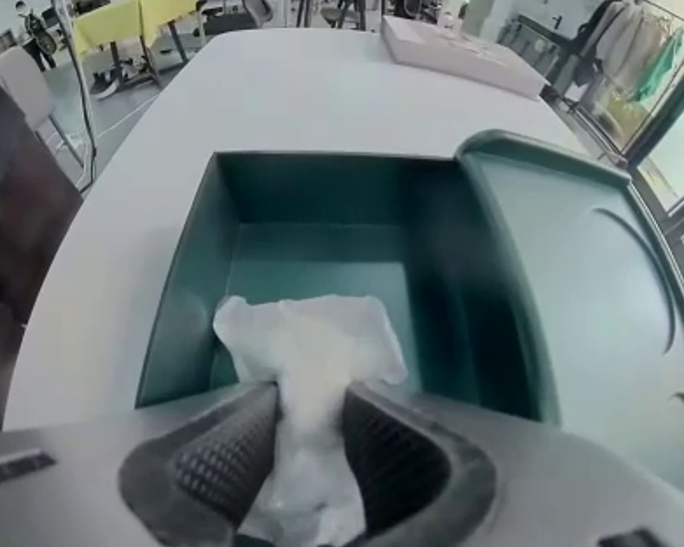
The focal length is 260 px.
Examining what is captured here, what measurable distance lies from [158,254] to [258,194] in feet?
0.26

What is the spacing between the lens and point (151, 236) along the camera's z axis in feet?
0.51

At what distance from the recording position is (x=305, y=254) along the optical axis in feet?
0.52

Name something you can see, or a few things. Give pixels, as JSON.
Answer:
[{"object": "crumpled white tissue", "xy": [312, 343]}]

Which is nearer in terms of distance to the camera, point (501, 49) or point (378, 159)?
point (378, 159)

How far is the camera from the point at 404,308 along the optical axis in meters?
0.15

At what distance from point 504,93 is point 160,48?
2946 mm

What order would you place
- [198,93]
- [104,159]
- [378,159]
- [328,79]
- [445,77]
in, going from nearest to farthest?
[378,159]
[198,93]
[328,79]
[445,77]
[104,159]

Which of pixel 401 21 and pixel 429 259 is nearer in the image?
pixel 429 259

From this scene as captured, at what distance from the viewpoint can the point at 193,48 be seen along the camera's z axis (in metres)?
1.56

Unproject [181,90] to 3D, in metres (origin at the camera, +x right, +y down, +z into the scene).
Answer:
(-0.195, -0.227, 0.244)

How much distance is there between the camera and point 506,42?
7.762 feet

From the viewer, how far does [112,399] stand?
0.11 m

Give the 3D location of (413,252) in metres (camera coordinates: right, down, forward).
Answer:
(0.046, -0.013, 0.166)

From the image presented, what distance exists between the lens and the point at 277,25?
5.988 feet

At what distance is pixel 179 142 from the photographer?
199 millimetres

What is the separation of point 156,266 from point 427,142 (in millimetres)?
259

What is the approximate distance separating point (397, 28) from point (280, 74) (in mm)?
229
